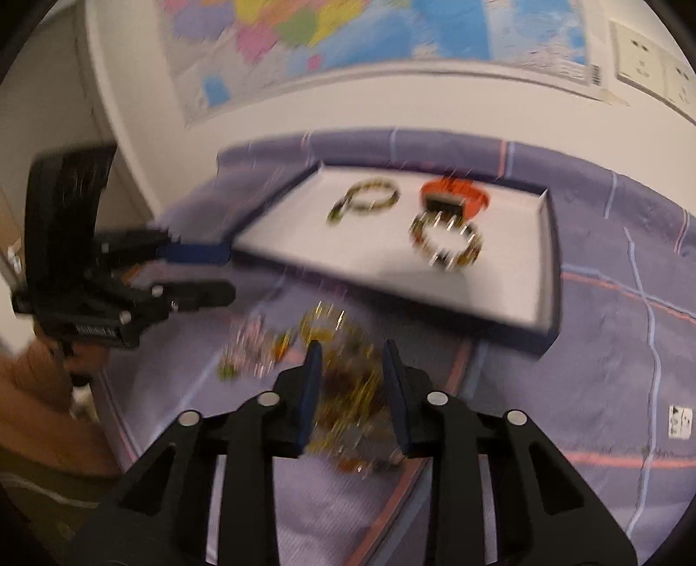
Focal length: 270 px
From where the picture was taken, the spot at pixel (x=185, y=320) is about 22.7 cm away.
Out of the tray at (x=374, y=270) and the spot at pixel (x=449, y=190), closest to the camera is the tray at (x=374, y=270).
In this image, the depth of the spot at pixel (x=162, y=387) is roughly 17.5 cm.
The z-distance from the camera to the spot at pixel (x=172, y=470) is 4.2 cm.
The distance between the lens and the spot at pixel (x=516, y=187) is 23.4 cm.
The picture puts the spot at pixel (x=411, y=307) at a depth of 16.5 cm.
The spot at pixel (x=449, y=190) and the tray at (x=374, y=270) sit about 14.1 cm from each other.
